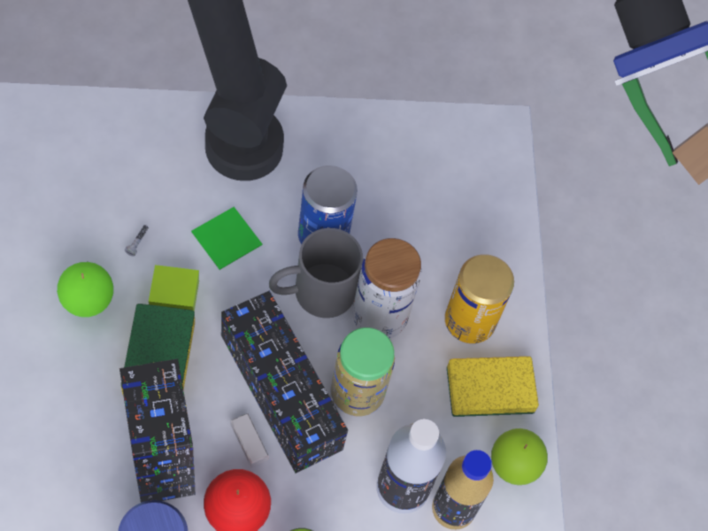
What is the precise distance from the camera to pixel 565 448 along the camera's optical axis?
228.5cm

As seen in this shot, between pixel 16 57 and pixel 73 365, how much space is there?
112.9 cm

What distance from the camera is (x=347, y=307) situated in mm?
1651

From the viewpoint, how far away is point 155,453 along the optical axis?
1.381m

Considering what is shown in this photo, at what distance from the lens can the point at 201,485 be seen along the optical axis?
5.056ft

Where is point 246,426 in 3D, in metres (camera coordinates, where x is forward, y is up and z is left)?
(1.561, -0.189, 0.126)

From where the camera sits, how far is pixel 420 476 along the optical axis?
4.694ft

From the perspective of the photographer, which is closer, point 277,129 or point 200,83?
point 277,129

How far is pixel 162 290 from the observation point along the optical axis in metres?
1.616

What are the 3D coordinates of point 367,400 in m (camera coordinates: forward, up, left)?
(1.547, -0.157, -0.016)

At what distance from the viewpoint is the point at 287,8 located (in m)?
2.661

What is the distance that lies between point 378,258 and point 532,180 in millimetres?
338

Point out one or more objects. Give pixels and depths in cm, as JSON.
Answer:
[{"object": "mug", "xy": [326, 265], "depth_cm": 168.3}, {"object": "bottle", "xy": [463, 490], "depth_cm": 143.7}]

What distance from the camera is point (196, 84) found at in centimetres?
255.8

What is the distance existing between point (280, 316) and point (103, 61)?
3.810ft

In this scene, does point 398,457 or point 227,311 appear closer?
point 398,457

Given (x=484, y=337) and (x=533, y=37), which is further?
(x=533, y=37)

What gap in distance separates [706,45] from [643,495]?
3.523 ft
